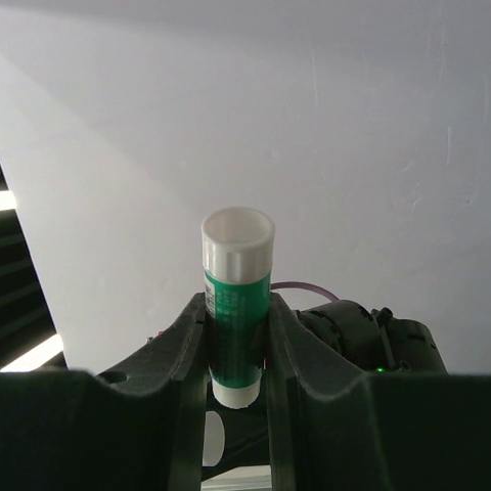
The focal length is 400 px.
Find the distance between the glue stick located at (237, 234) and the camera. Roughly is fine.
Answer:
Around 11cm.
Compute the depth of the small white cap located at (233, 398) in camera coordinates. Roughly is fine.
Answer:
Looks like 13cm.
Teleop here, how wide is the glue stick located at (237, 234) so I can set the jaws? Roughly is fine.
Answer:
I'd put it at 2cm.
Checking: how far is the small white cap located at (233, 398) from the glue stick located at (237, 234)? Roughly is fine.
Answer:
It comes to 6cm.
